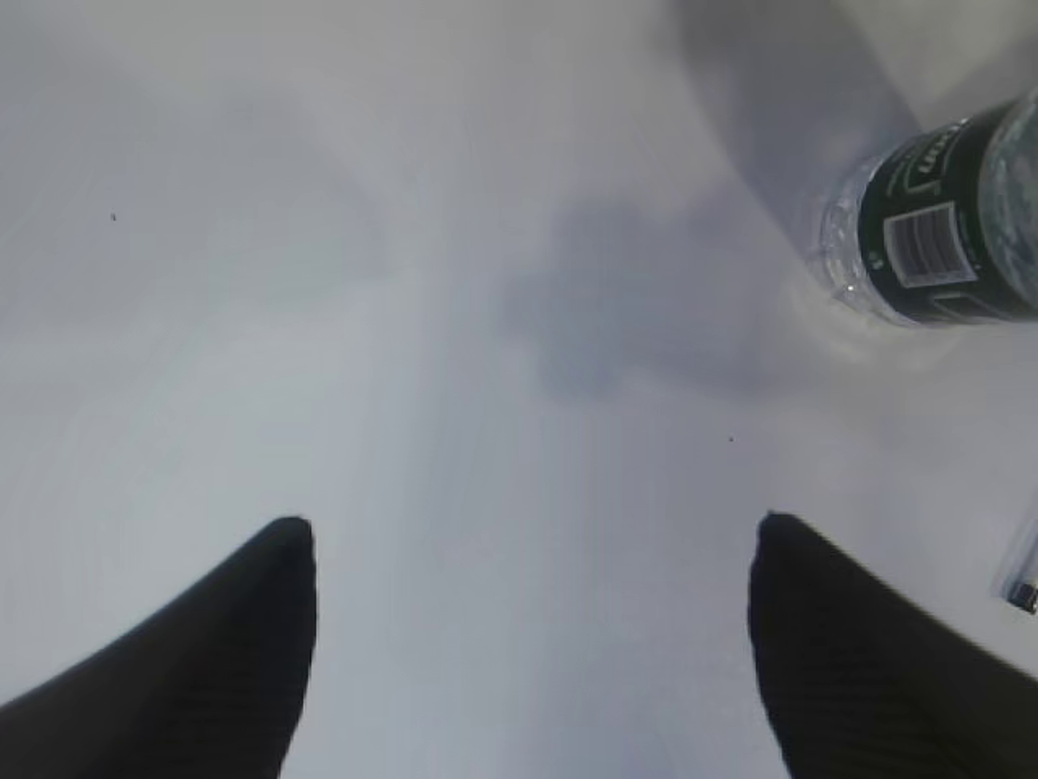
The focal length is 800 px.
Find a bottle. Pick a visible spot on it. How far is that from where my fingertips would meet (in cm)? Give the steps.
Where the fingertips would meet: at (534, 573), depth ≈ 12.0 cm
Bottle: at (928, 234), depth ≈ 21.1 cm
Ahead = object depth − fingertip depth = 21.1 − 12.0 = 9.1 cm
Right of the fingertips ≈ 10.5 cm
Down from the fingertips ≈ -6.5 cm
Distance = √(ahead² + right² + down²) = √(9.1² + 10.5² + (-6.5)²) = 15.3 cm
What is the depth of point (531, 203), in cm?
25.7
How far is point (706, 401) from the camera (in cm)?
26.7
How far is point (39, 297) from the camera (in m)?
0.239
